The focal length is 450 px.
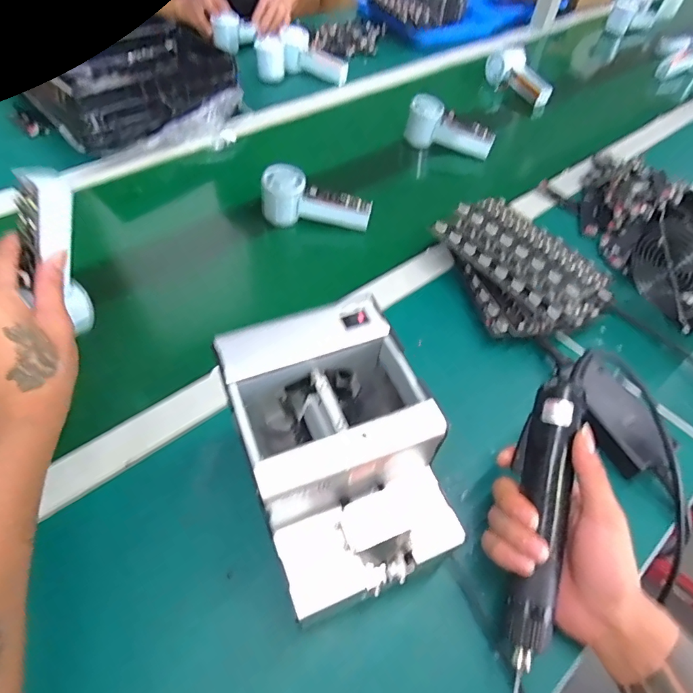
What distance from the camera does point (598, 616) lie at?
0.32 m

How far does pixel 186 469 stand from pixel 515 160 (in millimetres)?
1469

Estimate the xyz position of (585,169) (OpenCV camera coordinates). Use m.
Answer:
(0.398, -0.295, 0.753)

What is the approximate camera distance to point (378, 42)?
39.64 inches

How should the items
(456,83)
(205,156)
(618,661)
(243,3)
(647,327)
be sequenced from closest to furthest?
(618,661) < (647,327) < (205,156) < (456,83) < (243,3)

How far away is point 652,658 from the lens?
308 millimetres

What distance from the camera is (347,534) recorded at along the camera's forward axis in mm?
308

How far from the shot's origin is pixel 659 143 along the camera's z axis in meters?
1.12

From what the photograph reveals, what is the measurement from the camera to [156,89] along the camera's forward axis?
0.69 meters

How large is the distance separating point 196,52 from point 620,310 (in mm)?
815

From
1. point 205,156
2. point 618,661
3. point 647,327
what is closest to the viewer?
point 618,661

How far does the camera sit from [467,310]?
55.2 cm

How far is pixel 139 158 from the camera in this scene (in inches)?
27.38

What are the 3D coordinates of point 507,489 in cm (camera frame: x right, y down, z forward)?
(12.7, 11.3, 35.8)

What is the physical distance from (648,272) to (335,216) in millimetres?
406

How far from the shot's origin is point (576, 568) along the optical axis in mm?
330

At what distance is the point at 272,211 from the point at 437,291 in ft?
0.82

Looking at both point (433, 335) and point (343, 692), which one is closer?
point (343, 692)

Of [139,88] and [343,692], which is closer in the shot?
[343,692]

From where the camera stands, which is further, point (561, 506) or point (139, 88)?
point (139, 88)

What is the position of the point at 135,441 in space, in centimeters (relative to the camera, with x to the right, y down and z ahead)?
(-19.8, 8.9, 42.5)

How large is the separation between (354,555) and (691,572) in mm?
1316

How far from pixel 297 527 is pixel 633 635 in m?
0.24
